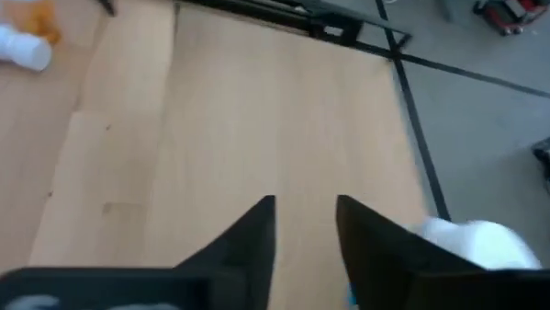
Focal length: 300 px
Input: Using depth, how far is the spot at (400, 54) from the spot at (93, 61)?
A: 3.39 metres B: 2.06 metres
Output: B
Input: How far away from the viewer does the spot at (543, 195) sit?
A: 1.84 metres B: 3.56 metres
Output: A
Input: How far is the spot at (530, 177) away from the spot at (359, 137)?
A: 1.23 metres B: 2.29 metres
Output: B
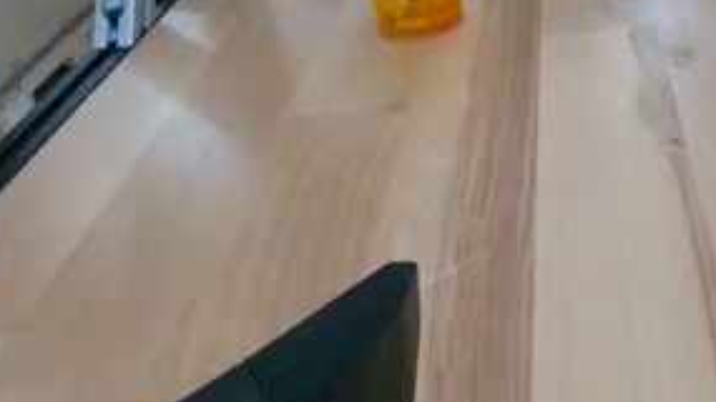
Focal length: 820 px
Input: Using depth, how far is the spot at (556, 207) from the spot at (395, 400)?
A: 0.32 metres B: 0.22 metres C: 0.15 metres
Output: C
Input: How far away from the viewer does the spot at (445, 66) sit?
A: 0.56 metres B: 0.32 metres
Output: B
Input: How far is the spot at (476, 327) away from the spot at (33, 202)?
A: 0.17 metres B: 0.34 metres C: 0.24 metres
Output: A
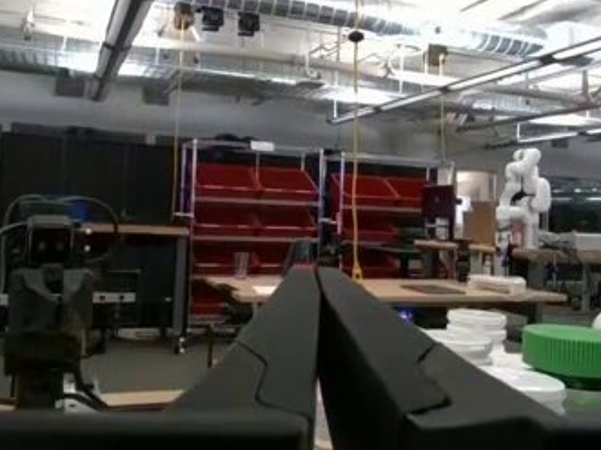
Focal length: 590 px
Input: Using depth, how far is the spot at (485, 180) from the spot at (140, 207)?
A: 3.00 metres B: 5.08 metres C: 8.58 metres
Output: A
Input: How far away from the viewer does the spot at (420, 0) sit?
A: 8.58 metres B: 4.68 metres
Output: B
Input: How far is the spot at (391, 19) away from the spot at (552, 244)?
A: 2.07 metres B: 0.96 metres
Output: A
